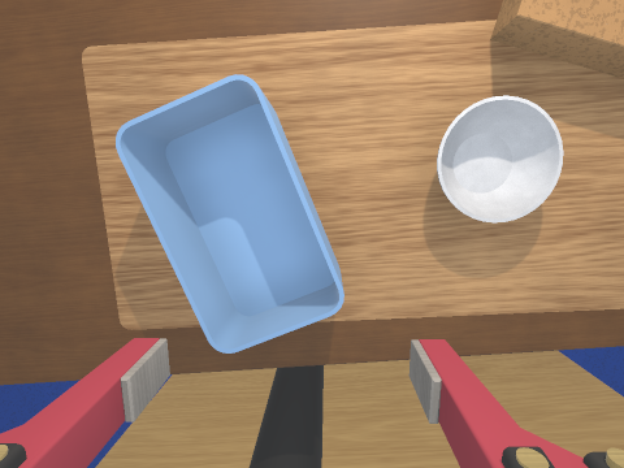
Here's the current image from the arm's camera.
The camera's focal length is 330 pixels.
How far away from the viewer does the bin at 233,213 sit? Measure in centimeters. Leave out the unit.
31.4

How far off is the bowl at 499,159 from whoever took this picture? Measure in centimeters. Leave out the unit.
29.4

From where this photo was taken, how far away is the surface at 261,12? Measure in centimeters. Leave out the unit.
29.1

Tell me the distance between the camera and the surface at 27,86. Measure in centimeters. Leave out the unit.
31.0

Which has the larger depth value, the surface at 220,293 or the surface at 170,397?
surface at 170,397

